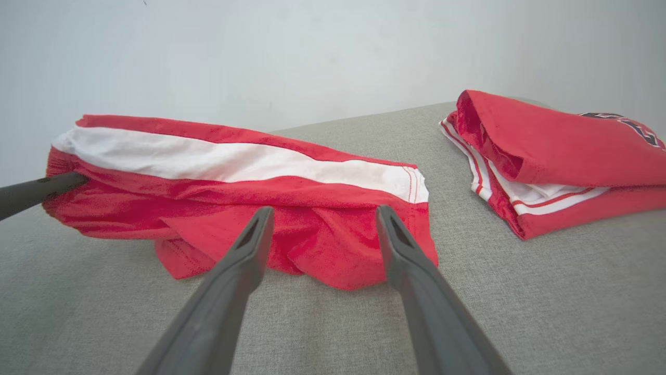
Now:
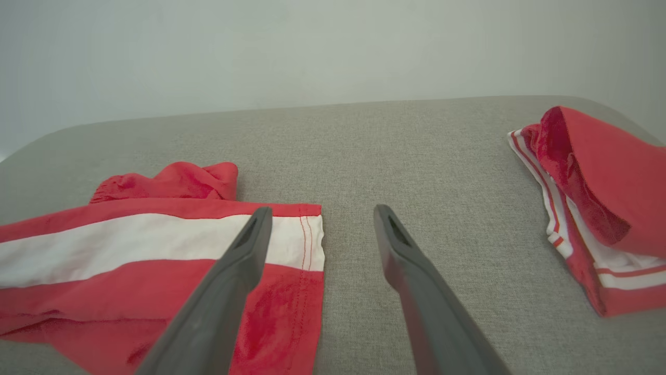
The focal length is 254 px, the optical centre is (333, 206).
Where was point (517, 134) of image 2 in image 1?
[445, 122]
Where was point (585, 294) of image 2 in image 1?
[508, 226]
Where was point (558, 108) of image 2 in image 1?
[465, 91]
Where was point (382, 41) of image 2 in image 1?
[336, 73]
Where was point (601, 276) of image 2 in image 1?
[516, 206]
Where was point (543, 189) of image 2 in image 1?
[469, 158]
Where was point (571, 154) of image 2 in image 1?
[481, 124]
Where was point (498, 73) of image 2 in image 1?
[439, 88]
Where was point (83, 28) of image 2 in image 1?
[67, 85]
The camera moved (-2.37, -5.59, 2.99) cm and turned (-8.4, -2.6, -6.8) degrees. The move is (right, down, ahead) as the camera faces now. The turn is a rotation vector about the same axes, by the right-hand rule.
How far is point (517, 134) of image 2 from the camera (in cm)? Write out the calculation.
Same point in image 1: (445, 122)
Lens distortion: small
Corrected for the turn = (445, 122) rotated by (8.4, 2.6, 6.8) degrees = (479, 92)
Shift in y = 92 - 134 = -42 px
Pixels from centre = 92 - 206 = -114 px
Depth = (focal length · move down - pixels from centre · move ahead) / shift = (254 · (-5.59) - (-114) · 2.99) / (-42) = (-1419.86 - (-340.86)) / (-42) = -1079 / (-42) = 25.7 cm
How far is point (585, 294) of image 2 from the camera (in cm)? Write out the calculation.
Same point in image 1: (508, 226)
Lens distortion: too large to triangulate
Depth by eye ≈ 16.4 cm
